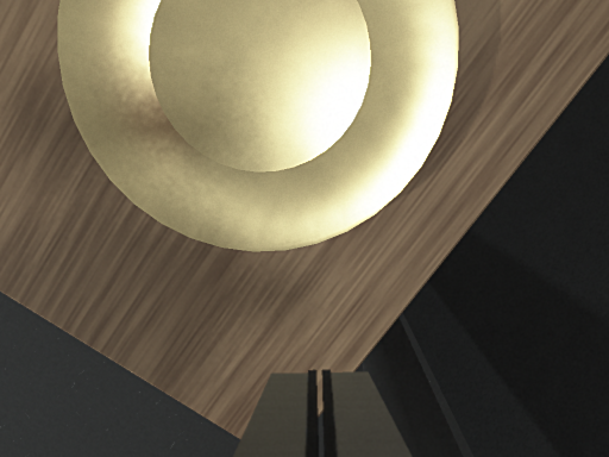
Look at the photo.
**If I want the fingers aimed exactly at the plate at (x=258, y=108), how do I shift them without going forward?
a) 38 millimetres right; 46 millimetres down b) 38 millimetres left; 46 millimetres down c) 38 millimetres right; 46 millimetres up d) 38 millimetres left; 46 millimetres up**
d

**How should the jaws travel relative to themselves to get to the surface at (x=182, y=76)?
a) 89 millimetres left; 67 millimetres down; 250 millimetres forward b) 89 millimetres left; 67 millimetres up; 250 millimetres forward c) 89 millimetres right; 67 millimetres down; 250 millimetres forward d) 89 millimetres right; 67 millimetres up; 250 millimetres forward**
b

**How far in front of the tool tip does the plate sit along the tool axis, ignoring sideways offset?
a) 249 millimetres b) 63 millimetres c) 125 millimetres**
a

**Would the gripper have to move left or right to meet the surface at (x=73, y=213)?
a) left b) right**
a

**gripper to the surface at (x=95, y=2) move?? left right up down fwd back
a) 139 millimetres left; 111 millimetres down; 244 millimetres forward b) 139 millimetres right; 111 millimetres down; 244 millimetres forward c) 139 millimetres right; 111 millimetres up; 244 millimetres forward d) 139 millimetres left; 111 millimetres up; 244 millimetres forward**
d

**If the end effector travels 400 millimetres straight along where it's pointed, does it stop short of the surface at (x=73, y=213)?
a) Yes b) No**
b

